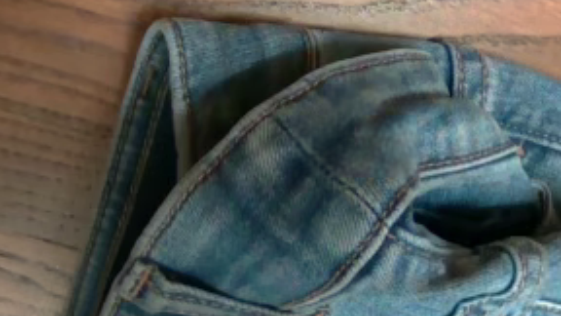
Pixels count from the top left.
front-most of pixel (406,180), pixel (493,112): pixel (406,180)
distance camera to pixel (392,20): 18.0 centimeters
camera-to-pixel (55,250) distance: 19.0 centimeters
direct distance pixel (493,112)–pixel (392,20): 3.9 centimeters
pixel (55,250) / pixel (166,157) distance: 4.8 centimeters
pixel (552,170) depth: 19.0 centimeters
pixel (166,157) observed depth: 17.6 centimeters
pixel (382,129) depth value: 15.7 centimeters
